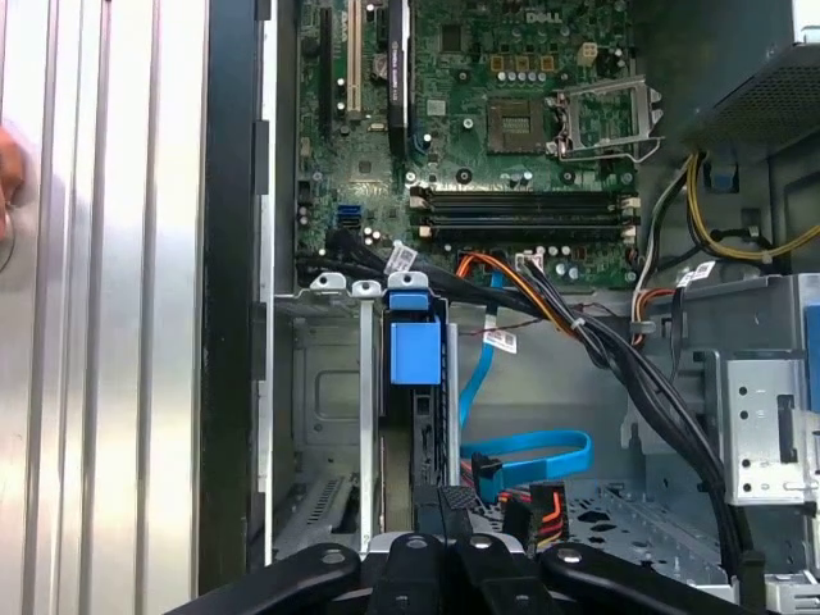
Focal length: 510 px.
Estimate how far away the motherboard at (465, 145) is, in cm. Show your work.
Physical size: about 21.6 cm
Edges: (299, 145), (605, 145)
Size in pixels = 605 - 299 = 306 px
Depth = focal length * physical size / size in pixels = 510 * 21.6 / 306 = 36.0 cm
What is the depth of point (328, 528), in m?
0.251
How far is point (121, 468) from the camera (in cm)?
36.7
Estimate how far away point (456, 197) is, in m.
0.359
